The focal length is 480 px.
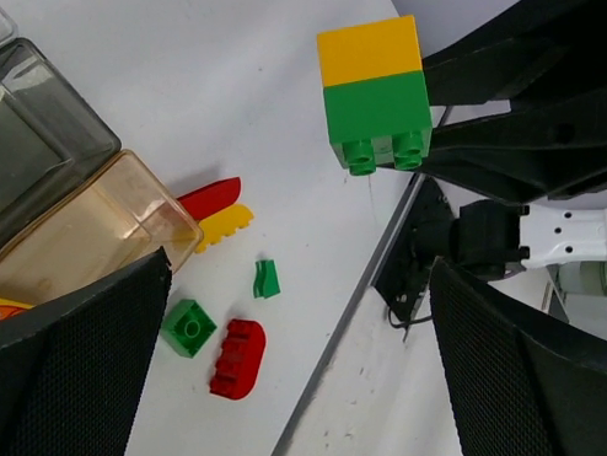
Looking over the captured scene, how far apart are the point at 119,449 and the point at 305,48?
1.539 feet

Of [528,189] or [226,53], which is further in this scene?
[226,53]

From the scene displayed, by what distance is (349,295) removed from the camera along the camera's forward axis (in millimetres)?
539

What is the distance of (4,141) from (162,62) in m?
0.140

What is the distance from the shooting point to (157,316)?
14.5 centimetres

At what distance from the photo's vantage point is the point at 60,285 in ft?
1.080

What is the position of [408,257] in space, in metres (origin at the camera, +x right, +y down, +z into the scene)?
(0.132, 0.037, 0.605)

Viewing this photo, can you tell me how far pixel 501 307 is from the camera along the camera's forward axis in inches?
3.92

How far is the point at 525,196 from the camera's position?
0.213 m

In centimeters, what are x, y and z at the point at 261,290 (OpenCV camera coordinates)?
(-3.8, 5.6, 43.7)

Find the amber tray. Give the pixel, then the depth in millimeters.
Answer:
(109, 226), 354 millimeters

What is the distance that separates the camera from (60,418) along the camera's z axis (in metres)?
0.091

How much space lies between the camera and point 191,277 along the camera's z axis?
1.311 feet

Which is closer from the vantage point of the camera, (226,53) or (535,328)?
(535,328)

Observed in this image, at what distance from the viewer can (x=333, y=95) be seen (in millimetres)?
147

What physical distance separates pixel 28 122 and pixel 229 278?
19.6 centimetres

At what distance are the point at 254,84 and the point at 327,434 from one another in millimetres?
356

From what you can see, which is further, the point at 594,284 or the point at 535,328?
the point at 594,284
